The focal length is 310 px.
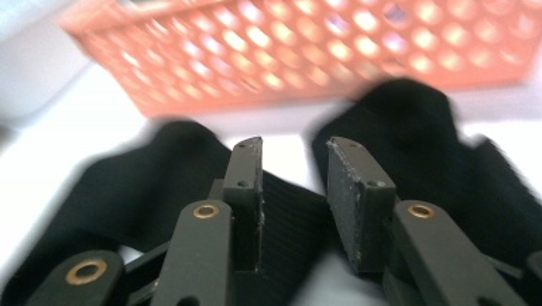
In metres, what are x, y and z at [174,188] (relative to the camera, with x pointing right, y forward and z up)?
(-0.054, 0.173, -0.020)

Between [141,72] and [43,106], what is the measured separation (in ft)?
0.507

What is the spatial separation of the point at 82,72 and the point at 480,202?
0.374 m

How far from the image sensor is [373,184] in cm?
7.4

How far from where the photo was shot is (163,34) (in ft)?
0.607

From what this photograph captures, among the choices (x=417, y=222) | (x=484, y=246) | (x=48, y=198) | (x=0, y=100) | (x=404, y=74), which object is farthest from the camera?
(x=0, y=100)

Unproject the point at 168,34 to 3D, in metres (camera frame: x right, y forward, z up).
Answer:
(-0.062, 0.185, 0.072)

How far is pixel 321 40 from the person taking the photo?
0.564ft

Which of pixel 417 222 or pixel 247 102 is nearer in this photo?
pixel 417 222

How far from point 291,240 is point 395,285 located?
0.060m

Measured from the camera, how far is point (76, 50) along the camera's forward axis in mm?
323

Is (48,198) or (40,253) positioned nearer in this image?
(40,253)

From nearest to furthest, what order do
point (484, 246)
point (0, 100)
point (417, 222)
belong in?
point (417, 222) < point (484, 246) < point (0, 100)

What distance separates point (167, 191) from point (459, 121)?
16.6cm

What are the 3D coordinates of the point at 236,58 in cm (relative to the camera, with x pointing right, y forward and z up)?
(-2.2, 19.1, 5.9)

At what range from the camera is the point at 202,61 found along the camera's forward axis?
0.197 meters

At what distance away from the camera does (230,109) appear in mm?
228

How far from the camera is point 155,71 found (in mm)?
209

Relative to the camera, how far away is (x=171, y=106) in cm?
23.4

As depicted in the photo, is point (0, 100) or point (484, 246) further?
point (0, 100)

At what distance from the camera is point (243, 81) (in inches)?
8.02

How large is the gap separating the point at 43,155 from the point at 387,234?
0.922 ft

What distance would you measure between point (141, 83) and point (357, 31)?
0.499ft
